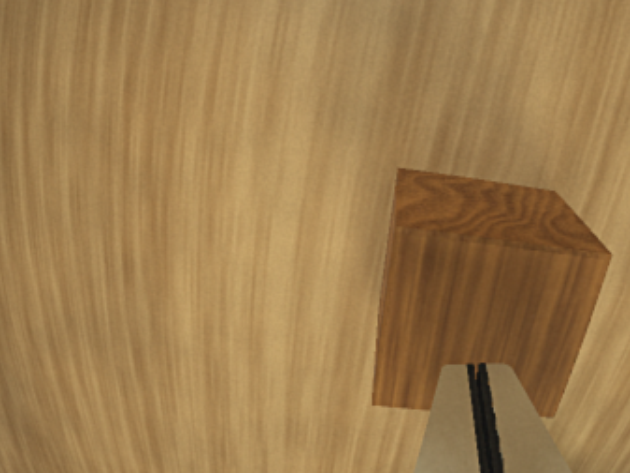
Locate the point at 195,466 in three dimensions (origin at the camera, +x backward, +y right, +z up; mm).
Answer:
(-195, -55, -95)

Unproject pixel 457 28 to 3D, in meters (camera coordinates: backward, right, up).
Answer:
(-0.116, 0.034, 0.053)

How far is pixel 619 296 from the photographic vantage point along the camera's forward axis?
0.136 metres

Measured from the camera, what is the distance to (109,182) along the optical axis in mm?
149

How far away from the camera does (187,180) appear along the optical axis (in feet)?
0.475

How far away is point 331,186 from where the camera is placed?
0.454 ft

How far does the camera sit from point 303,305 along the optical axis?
155mm

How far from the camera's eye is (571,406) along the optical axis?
0.156 metres

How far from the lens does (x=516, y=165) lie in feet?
0.417

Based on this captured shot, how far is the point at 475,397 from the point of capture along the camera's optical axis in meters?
0.079

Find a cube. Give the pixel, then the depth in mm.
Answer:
[483,286], 94 mm
